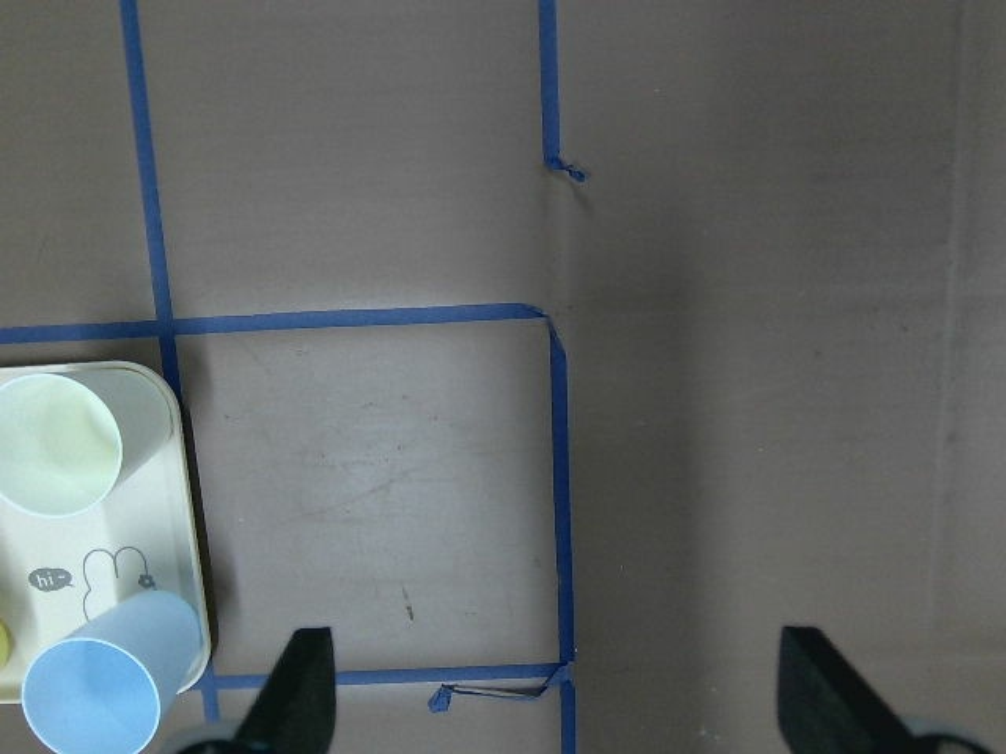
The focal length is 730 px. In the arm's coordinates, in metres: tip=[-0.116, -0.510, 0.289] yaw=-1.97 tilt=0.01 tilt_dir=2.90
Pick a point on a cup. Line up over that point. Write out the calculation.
Cup: pixel (99, 691)
Going straight down, the gripper lands at: (530, 416)
Gap right in the picture: about -0.267 m
Gap up in the picture: about -0.159 m
Picture right, in the arm's axes = (cos(yaw), sin(yaw)) = (cos(-1.97), sin(-1.97)) = (-0.389, -0.921)
Picture up, in the arm's axes = (-sin(yaw), cos(yaw)) = (0.921, -0.389)
Move = gap right * picture right + gap up * picture up = -0.267 * (-0.389, -0.921) + (-0.159) * (0.921, -0.389) = (-0.043, 0.308) m
Goal = tip + move = (-0.116, -0.510) + (-0.043, 0.308) = (-0.159, -0.202) m
Length of the move = sqrt((-0.043)^2 + 0.308^2) = 0.311 m
Already lined up (within 0.02 m)? 0.311 >= 0.02, so no
